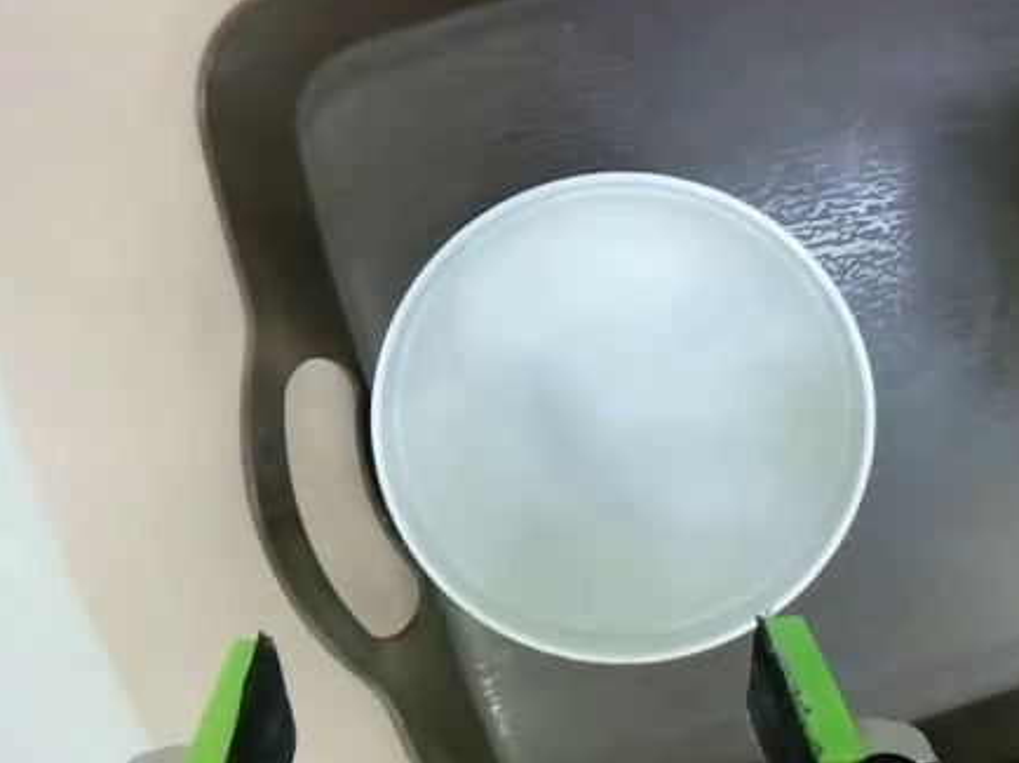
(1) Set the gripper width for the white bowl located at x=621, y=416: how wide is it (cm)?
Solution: Something like 11.6 cm.
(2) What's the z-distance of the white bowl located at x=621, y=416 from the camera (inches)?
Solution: Maybe 8.7 in.
